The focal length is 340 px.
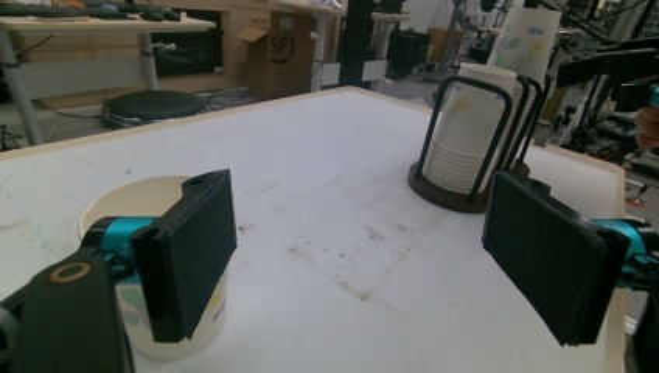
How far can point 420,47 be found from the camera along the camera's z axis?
3.868 m

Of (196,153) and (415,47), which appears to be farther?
(415,47)

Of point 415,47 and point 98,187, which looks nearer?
point 98,187

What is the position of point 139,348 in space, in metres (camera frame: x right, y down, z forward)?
(-0.103, 0.088, 0.180)

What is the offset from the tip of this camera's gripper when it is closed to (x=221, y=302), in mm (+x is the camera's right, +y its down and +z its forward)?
(-72, 59, 80)

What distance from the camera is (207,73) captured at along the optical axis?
2.663 meters

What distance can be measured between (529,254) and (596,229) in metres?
0.018

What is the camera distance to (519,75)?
348 mm

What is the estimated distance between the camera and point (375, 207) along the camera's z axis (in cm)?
34.4

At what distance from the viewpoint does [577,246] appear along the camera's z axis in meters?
0.068

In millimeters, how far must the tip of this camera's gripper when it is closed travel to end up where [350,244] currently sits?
179

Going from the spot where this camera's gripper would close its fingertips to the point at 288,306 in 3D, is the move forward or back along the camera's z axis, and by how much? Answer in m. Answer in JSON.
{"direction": "forward", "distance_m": 0.110}

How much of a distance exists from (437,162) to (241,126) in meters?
0.285

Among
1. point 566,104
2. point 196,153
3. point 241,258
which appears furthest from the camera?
point 566,104

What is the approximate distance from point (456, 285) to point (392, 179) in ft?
0.545

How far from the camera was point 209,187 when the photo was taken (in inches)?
3.47

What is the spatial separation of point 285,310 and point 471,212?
226 mm

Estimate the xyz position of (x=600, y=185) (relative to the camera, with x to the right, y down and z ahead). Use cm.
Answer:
(37.3, -0.1, 46.0)

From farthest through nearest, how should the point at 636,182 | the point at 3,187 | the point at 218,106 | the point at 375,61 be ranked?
the point at 375,61, the point at 218,106, the point at 636,182, the point at 3,187

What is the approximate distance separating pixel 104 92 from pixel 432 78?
328.3 cm

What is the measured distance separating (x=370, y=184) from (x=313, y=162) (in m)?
0.080

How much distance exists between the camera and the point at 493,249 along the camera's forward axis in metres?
0.099

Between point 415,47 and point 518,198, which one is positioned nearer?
point 518,198

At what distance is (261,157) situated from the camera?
41.5cm

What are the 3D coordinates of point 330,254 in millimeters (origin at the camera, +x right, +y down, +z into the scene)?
(0, 55, 274)

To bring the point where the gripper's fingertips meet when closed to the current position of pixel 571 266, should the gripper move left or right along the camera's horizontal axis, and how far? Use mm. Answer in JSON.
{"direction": "right", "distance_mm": 41}

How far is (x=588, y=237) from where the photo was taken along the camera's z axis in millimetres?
66
